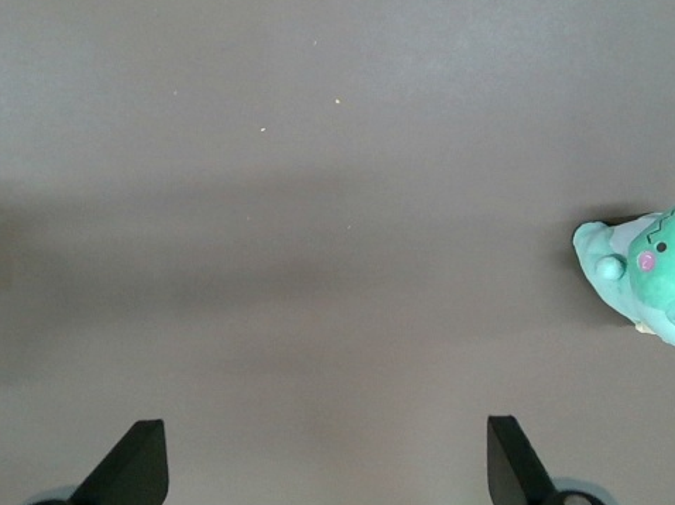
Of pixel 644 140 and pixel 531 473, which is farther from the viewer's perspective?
pixel 644 140

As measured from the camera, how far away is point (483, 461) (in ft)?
2.145

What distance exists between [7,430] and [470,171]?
64.0cm

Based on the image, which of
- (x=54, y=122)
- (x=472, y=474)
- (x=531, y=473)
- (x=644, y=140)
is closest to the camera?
(x=531, y=473)

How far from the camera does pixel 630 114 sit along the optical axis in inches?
21.02

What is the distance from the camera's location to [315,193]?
584 millimetres

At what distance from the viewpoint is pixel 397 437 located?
655mm

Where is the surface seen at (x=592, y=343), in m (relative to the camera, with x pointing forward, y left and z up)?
(0.603, -0.286, -0.102)

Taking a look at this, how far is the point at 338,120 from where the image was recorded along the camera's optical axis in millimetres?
562

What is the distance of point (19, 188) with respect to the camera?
2.002 feet

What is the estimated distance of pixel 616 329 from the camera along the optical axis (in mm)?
596

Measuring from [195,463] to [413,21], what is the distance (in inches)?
22.40

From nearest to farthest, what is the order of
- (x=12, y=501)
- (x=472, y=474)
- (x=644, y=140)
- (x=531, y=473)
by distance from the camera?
1. (x=531, y=473)
2. (x=644, y=140)
3. (x=472, y=474)
4. (x=12, y=501)

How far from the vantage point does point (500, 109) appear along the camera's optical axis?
1.788ft

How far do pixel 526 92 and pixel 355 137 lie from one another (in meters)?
0.180

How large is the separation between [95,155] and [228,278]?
193 mm

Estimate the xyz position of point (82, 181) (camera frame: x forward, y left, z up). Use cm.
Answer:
(60.2, 27.7, 7.8)

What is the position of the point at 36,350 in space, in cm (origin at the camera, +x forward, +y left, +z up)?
(66.4, 35.5, -11.5)

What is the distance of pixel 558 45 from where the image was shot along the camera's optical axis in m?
0.523

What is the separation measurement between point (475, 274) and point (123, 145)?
1.322 feet

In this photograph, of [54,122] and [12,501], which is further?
[12,501]

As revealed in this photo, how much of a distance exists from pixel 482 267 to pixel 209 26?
380 millimetres

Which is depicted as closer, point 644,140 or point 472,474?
point 644,140
